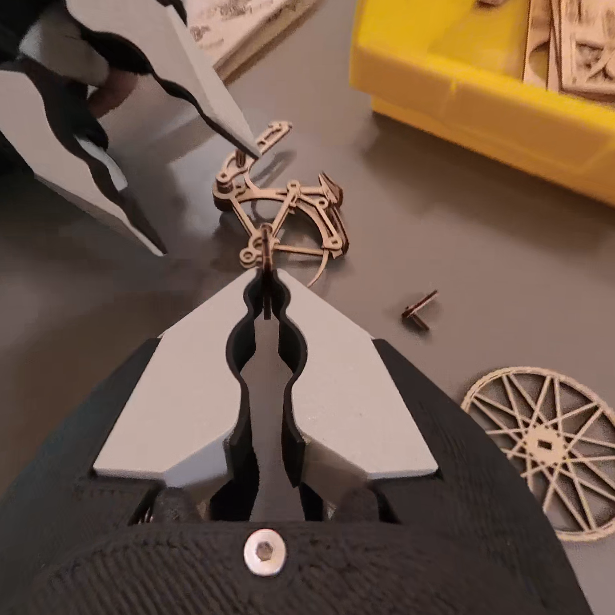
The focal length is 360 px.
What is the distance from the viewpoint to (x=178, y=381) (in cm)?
8.1

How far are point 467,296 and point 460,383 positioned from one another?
46mm

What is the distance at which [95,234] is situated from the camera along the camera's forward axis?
21.7 centimetres

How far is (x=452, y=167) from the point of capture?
23.3 centimetres

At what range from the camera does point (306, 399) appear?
79mm

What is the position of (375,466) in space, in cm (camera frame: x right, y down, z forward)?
(1.2, 2.9, 6.7)

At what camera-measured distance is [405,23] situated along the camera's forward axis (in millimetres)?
234

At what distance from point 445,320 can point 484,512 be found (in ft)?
0.444

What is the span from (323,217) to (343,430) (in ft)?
0.487

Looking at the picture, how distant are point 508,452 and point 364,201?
149 millimetres

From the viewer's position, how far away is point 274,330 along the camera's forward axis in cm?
18.7

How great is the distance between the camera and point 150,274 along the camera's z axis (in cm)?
20.4

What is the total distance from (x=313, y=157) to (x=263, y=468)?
7.56 inches

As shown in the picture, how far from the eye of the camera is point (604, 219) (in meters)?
0.213

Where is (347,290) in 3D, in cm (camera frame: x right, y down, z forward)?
(2.0, -1.0, 19.7)

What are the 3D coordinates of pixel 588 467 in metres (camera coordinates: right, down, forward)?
(0.113, 0.065, 0.160)

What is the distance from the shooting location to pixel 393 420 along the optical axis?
7.6 cm
